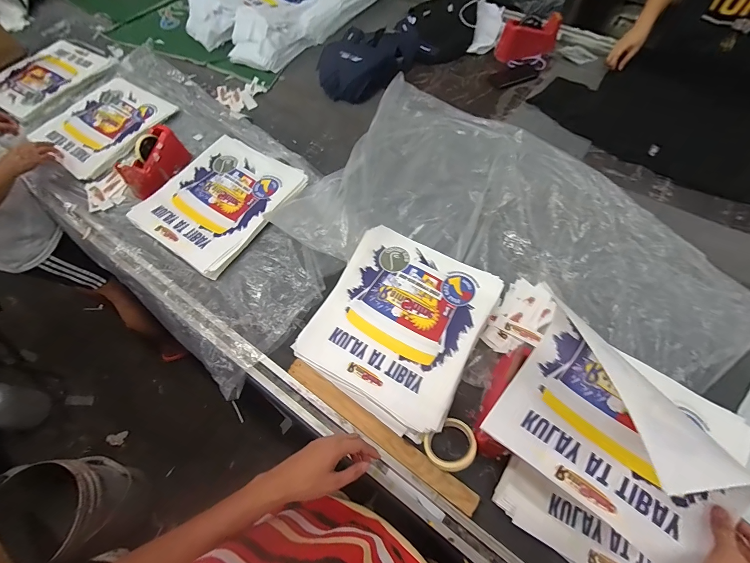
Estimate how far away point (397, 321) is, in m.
0.745
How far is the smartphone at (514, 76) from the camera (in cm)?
121.5
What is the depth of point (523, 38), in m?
1.171
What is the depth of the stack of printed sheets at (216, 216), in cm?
96.7
